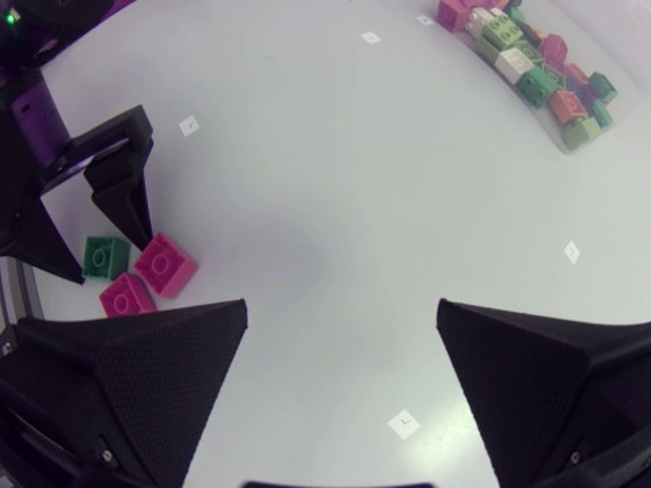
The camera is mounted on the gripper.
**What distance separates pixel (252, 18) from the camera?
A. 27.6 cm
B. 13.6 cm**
A.

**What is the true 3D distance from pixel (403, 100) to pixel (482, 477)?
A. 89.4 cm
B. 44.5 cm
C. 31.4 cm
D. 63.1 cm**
C.

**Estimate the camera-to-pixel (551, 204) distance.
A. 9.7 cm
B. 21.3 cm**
B.

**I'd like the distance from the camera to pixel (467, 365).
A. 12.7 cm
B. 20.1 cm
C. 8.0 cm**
C.

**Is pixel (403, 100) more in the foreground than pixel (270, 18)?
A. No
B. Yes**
B.

